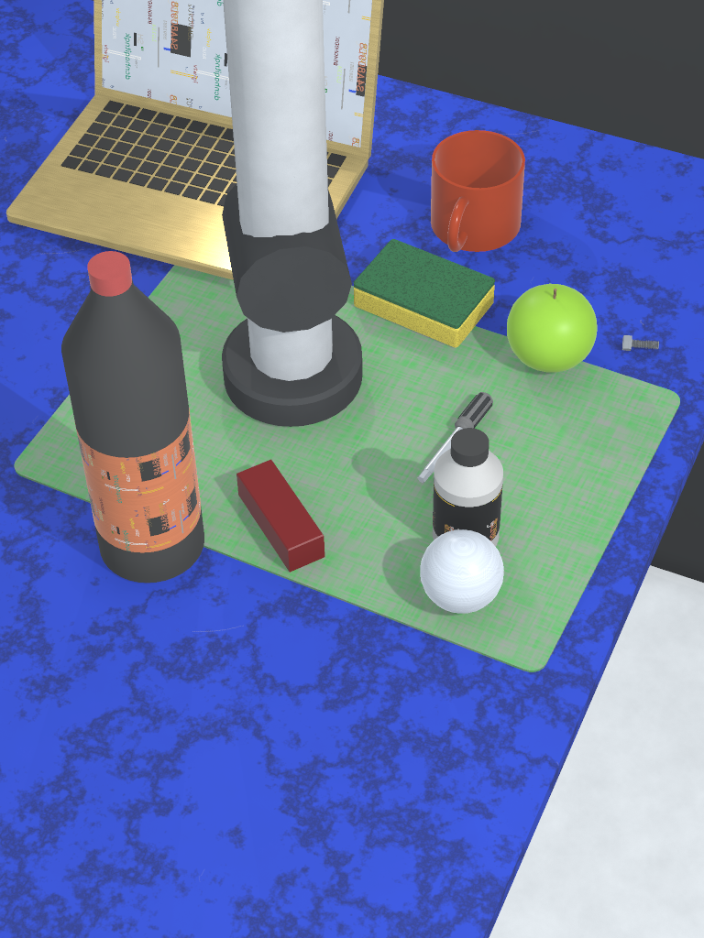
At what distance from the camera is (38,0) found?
6.736ft

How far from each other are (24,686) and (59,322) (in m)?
0.41

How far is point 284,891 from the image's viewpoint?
52.21 inches

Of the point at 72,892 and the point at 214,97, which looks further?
the point at 214,97

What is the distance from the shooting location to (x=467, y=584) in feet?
4.71

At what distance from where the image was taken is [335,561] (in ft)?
4.99

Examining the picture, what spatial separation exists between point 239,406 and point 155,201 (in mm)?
289

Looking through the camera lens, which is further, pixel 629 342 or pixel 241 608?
pixel 629 342

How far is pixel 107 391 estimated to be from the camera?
1.34 meters

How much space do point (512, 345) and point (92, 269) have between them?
0.47m

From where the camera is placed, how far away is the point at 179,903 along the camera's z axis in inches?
52.02

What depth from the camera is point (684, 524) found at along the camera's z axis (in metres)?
2.40

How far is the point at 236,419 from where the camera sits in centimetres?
162.7

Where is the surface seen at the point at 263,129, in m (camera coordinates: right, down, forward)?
(-0.067, -0.258, 1.403)

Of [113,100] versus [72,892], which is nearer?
[72,892]

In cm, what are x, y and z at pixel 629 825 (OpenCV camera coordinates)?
(33.5, 43.2, 222.9)

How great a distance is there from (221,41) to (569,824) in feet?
3.36
